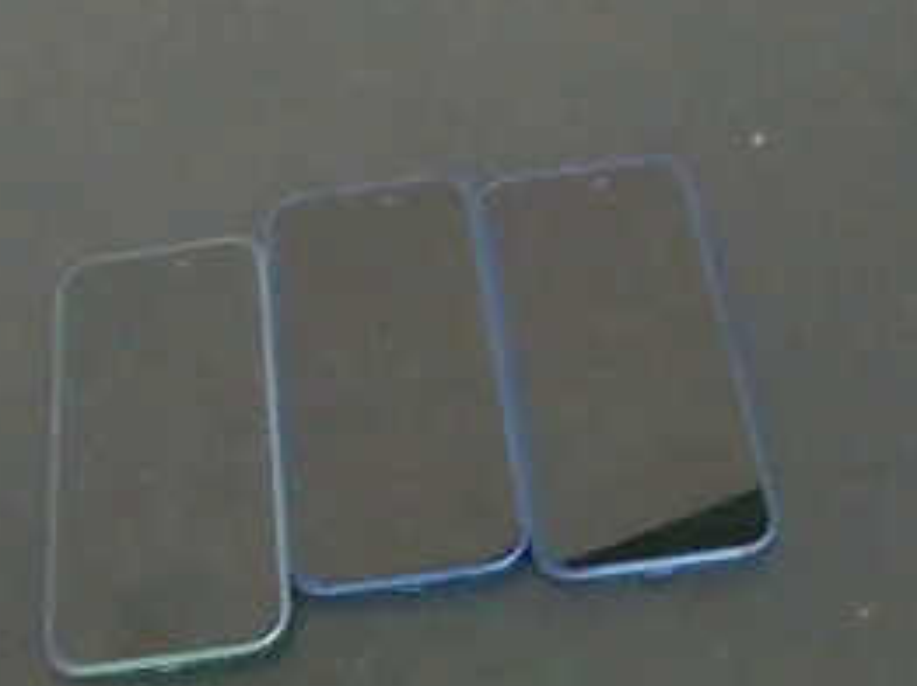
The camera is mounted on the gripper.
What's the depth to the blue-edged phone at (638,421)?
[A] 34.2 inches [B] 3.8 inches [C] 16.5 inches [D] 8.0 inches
[C]

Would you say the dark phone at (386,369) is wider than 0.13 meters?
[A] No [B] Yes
[A]

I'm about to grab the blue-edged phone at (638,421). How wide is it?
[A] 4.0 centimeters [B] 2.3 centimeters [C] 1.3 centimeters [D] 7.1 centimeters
[D]

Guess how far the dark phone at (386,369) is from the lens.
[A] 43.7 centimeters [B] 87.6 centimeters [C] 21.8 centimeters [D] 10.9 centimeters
[A]

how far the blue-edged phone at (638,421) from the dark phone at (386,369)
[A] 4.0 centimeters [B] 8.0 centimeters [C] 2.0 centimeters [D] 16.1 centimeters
[B]

